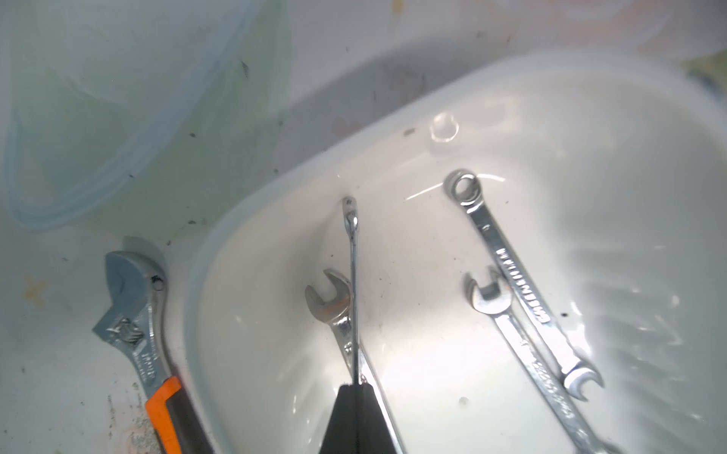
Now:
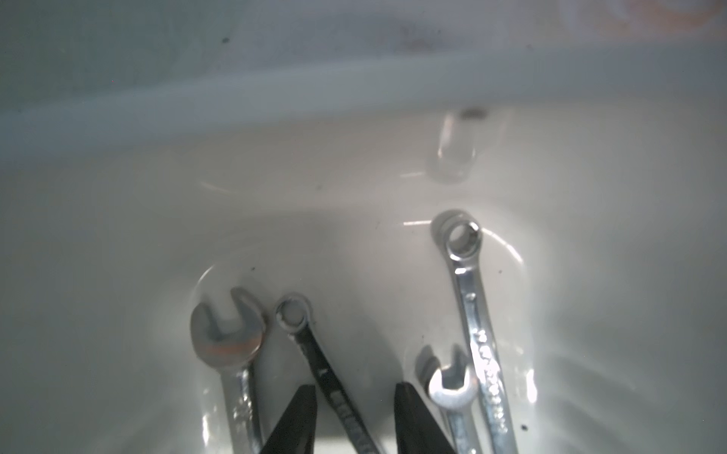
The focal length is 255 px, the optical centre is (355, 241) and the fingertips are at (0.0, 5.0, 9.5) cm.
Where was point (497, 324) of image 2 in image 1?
[514, 242]
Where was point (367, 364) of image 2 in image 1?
[424, 298]
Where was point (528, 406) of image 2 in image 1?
[563, 296]
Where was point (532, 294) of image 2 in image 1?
[537, 210]
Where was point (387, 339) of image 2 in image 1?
[433, 276]
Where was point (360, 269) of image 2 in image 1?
[400, 233]
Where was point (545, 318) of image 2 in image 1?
[554, 225]
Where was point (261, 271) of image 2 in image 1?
[337, 255]
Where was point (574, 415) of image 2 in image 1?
[604, 292]
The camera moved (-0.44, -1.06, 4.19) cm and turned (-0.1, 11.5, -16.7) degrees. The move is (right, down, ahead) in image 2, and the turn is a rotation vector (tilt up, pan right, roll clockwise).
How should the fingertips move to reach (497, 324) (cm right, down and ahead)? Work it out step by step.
Same point in image 1: (514, 242)
Lens distortion: small
Corrected for the turn = (514, 242) rotated by (0.1, -11.5, 16.7) degrees = (445, 276)
Parallax in x = 445 - 497 = -52 px
Pixels from centre = 445 - 355 = 90 px
Depth = (focal length * move right - pixels from centre * move ahead) / parallax = (255 * (-0.44) - 90 * 4.19) / (-52) = (-112.2 - 377.1) / (-52) = -489.3 / (-52) = 9.4 cm
Right of the camera ≈ 5.2 cm
Down from the camera ≈ 2.9 cm
Offset = (right, down, depth) - fingertips = (5.2, 2.9, 9.4) - (0.0, 5.0, 9.5) = (5.2, -2.1, -0.1) cm
Between the fingers? no
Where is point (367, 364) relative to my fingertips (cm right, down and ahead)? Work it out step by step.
Same point in image 1: (424, 298)
Lens distortion: small
Corrected for the turn = (424, 298) rotated by (0.1, -11.5, 16.7) degrees = (353, 306)
Parallax in y = 306 - 364 = -58 px
Pixels from centre = 306 - 241 = 65 px
Depth = (focal length * move down - pixels from centre * move ahead) / parallax = (255 * (-1.06) - 65 * 4.19) / (-58) = (-270.3 - 272.35) / (-58) = -542.65 / (-58) = 9.4 cm
Right of the camera ≈ 0.4 cm
Down from the camera ≈ 4.2 cm
Offset = (right, down, depth) - fingertips = (0.4, 4.2, 9.4) - (0.0, 5.0, 9.5) = (0.4, -0.8, -0.1) cm
Between the fingers? yes
